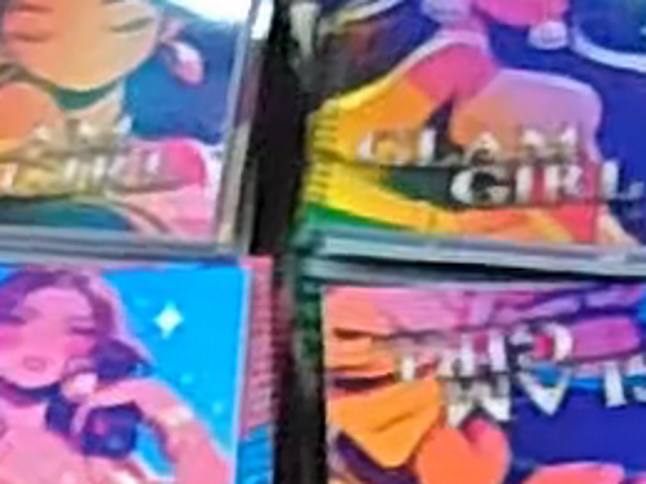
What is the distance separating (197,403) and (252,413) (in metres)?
0.02

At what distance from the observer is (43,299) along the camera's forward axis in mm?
696

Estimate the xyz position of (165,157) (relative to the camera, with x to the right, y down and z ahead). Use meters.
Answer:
(-0.066, -0.035, 0.750)

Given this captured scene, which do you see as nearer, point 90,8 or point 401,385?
point 401,385

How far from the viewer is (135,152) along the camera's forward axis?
0.75 m

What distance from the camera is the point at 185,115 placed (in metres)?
0.77

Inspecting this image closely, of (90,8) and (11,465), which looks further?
(90,8)

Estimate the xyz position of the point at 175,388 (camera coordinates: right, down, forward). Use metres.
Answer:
(-0.054, 0.054, 0.659)

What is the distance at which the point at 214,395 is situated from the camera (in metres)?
0.66

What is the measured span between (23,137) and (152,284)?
10.6cm

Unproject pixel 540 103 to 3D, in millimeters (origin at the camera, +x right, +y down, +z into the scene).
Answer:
(93, -59, 772)

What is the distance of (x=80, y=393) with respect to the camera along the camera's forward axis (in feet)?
2.17

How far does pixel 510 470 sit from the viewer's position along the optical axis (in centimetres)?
64.3

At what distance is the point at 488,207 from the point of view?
72.9 cm

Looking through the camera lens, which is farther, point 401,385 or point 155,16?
point 155,16

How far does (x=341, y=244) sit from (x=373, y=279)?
2.1 centimetres

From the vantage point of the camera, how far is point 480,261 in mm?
716

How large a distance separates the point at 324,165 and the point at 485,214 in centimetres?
7.1

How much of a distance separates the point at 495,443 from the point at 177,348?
123mm

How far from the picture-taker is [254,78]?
80.0 centimetres

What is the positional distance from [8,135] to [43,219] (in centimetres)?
5.4
